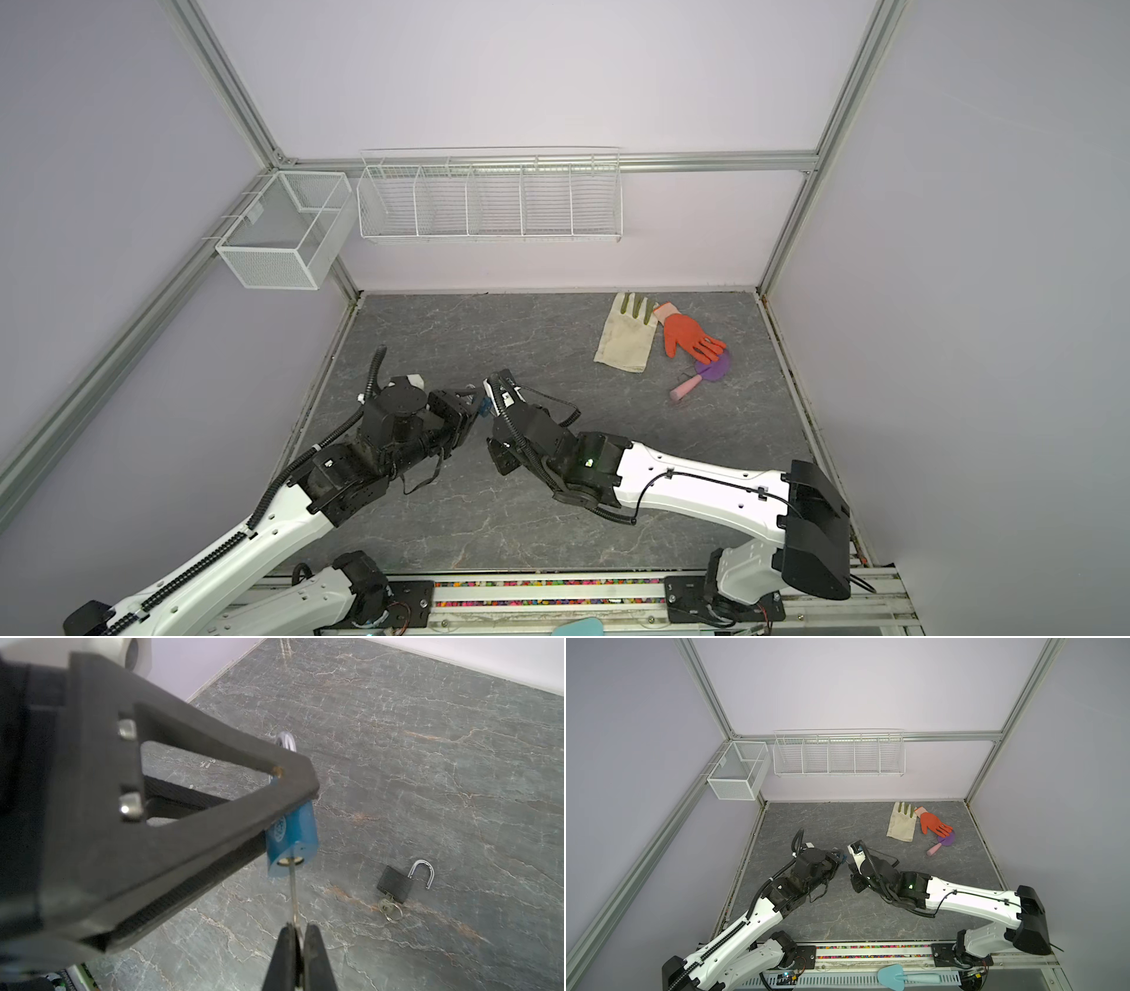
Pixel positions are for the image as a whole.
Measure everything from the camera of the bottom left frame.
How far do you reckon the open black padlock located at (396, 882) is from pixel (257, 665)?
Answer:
Approximately 19.8 inches.
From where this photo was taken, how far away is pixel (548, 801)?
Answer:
Approximately 12.7 inches.
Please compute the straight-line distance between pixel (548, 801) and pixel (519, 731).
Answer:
Approximately 4.7 inches.
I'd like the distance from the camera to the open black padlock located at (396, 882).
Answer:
Approximately 11.9 inches.
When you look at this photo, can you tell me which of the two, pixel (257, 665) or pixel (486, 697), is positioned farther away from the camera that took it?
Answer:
Pixel (257, 665).
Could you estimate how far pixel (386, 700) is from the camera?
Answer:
Approximately 17.8 inches.
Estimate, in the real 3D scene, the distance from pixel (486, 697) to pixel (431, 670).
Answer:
Approximately 4.3 inches.
